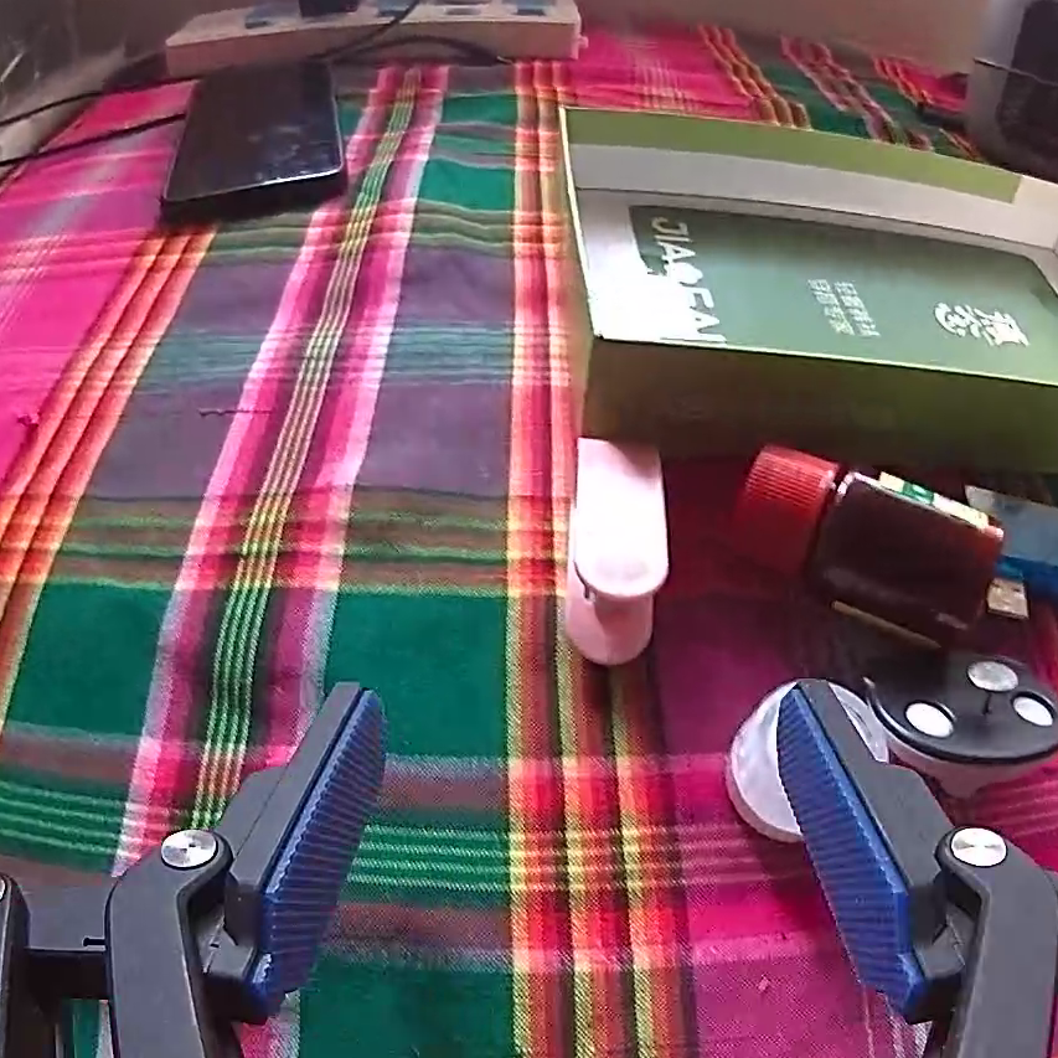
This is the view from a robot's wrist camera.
1. Does moving the pink clip leftward, as the camera sees it, eat into the gap between it and the red cap seen at (785, 507)?
Options: yes | no
no
2. Suppose the red cap seen at (785, 507) gets towed away from the dark phone. Which side of the red cap seen at (785, 507) is at the front, right or left?
Options: right | left
right
3. Comparing closeness to the camera, which of these claims is a mistake: the power strip is nearer or the black round disc is nearer?
Options: the black round disc is nearer | the power strip is nearer
the power strip is nearer
4. Scanning the photo from the right edge inward, does the dark phone show up earlier than the black round disc?
Options: no | yes
no
5. If the power strip and the white puck light swapped places, would the power strip end up farther right in the picture?
Options: yes | no
yes
6. If this photo were printed on thin paper and viewed through the back against a light, would the black round disc appear to the right or left of the white puck light?
Options: left | right
left
